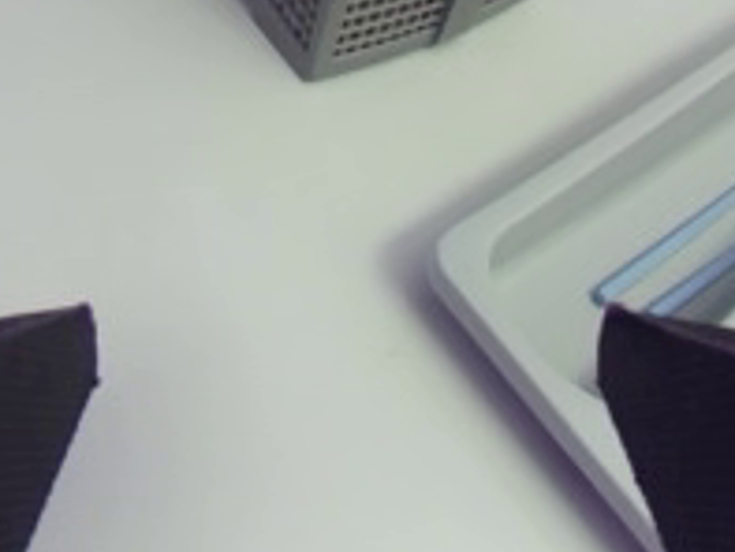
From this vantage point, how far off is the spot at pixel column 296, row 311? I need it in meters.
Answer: 0.291 metres
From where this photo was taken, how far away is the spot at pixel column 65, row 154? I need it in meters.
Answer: 0.301 metres
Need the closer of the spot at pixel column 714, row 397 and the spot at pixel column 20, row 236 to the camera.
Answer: The spot at pixel column 714, row 397
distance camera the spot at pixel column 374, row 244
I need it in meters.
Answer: 0.311 metres
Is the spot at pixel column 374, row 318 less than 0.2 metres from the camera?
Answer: No
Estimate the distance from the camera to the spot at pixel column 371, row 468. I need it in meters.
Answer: 0.270 metres
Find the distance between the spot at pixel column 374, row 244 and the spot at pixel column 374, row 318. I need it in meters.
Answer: 0.030 metres
